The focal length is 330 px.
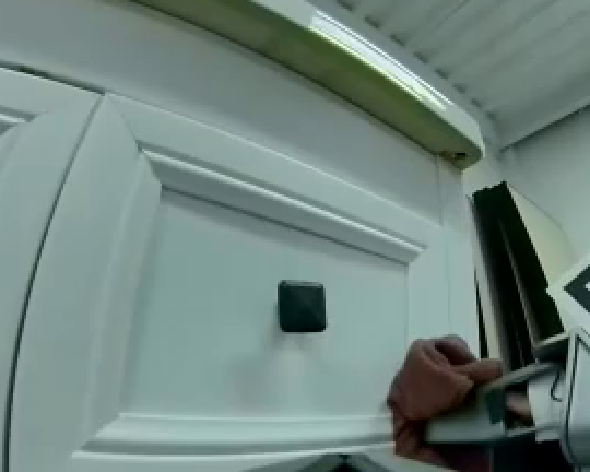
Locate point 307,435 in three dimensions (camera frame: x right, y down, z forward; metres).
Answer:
(0.005, 0.119, 0.175)

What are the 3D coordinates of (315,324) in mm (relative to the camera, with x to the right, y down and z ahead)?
(12, 52, 190)

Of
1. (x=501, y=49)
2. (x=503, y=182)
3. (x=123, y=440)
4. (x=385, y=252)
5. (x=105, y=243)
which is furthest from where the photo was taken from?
(x=501, y=49)

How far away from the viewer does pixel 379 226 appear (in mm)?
257

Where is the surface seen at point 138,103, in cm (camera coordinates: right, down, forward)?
(-9.7, -8.3, 19.6)

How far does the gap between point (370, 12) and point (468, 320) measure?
244.9 cm

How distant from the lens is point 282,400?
7.13 inches

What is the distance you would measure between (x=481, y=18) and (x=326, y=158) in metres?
2.527

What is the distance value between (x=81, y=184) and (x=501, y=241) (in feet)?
6.604

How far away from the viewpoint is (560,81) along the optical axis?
2133mm

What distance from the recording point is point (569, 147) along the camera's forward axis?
7.002ft

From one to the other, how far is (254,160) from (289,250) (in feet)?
0.210

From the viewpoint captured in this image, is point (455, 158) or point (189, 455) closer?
point (189, 455)

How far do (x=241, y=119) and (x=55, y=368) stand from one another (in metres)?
0.189

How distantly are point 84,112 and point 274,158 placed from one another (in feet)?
0.400

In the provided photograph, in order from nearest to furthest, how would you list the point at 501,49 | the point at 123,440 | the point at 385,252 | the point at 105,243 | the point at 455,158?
1. the point at 123,440
2. the point at 105,243
3. the point at 385,252
4. the point at 455,158
5. the point at 501,49

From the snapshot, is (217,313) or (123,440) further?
(217,313)

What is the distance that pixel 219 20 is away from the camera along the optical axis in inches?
9.52

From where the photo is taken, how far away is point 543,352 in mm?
125

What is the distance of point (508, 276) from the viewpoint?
5.235 ft

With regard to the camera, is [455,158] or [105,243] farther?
[455,158]

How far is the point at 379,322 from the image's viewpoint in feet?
0.771

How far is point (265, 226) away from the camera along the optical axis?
0.712 feet
